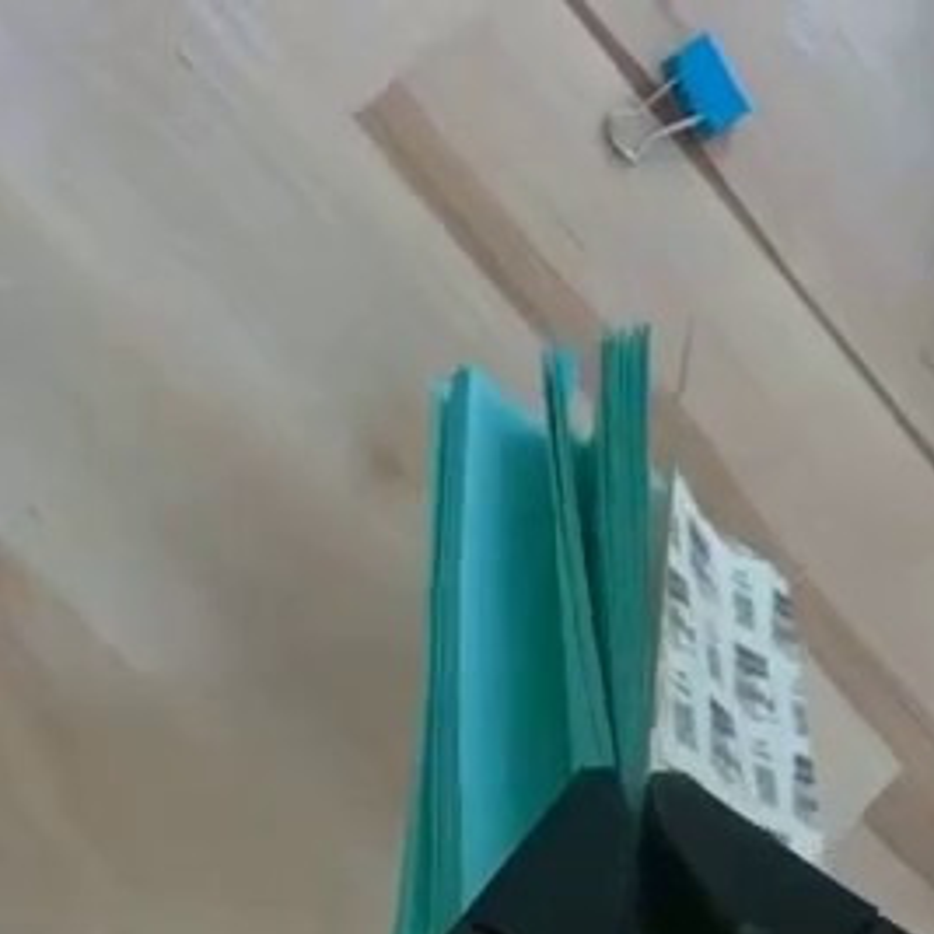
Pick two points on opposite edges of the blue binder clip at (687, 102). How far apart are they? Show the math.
Physical size ~ 2.4 cm
Edges: (624, 156), (728, 68)
Size in the image = sqrt((728 - 624)**2 + (156 - 68)**2) = 136 px
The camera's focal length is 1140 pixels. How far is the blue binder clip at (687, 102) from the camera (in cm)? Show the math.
Distance = focal length * physical size / size in the image = 1140 * 2.4 / 136 = 20.1 cm
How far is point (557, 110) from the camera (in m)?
0.199
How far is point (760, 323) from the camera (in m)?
0.210
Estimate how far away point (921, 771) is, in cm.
22.2
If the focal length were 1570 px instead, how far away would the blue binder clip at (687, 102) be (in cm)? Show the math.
Distance = focal length * physical size / size in the image = 1570 * 2.4 / 136 = 27.7 cm
